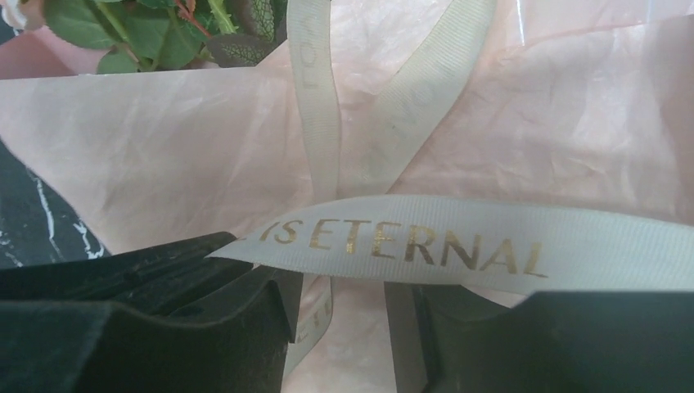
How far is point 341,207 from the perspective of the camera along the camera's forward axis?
0.363 feet

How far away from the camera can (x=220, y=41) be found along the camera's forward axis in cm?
14.1

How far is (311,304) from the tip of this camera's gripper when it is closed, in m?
0.027

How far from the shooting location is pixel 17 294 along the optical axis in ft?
0.232

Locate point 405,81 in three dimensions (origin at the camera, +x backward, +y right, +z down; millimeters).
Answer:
(-125, 20, -42)

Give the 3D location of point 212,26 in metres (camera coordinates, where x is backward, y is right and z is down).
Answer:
(-0.145, -0.056, -0.072)

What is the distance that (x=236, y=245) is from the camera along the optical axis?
0.111 metres

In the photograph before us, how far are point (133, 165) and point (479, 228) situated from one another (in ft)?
0.411

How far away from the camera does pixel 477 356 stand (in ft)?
0.162

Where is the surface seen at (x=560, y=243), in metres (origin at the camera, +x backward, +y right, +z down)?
(-0.099, 0.060, 0.012)

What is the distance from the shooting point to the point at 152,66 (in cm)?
16.1

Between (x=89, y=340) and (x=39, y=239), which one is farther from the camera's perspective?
(x=39, y=239)

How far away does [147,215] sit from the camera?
14.1cm

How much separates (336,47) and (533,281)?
0.102 m

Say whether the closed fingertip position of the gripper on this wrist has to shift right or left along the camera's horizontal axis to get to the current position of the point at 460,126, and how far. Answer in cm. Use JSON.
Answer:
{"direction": "right", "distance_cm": 4.0}

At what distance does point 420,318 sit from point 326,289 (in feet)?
0.252

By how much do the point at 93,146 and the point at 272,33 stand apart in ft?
0.261

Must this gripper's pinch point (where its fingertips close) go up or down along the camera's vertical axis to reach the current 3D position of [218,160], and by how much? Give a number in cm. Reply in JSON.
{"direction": "up", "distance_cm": 3.5}

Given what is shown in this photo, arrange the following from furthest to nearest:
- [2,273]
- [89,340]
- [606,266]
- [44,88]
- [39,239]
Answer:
[39,239]
[44,88]
[606,266]
[2,273]
[89,340]

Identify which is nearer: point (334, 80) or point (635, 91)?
point (635, 91)

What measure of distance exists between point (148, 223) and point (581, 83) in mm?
161

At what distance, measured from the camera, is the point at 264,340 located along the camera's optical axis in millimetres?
75

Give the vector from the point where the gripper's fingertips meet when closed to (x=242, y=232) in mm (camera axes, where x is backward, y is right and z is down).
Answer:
(-4, -43, -5)

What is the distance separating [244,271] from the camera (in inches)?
4.35

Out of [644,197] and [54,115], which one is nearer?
[644,197]

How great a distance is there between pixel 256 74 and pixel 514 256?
11.0 centimetres

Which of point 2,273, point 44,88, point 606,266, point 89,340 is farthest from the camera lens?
point 44,88
